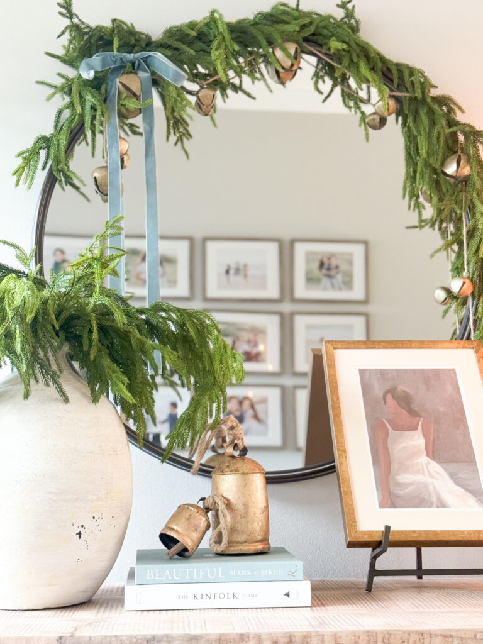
How far into the scene is the point at column 225, row 83, counting from the camera? No need to be exact.
Answer: 1.9 meters
Say which is more distant from the camera: the small gold bell at column 185, row 530 or the blue velvet ribbon.
Answer: the blue velvet ribbon
From where this photo was taken, how far away is the point at column 406, row 209? No need to be exact.
Answer: 2.0 meters
i need the depth for the rusty gold bell at column 238, row 506
No need to be exact.
Answer: 1.6 meters
which one is more distant the point at column 146, row 165 or the book with text the kinfolk home at column 214, row 595
Answer: the point at column 146, row 165
depth from camera for the light blue book cover at column 217, row 566
No need to be exact.
Answer: 1.5 meters
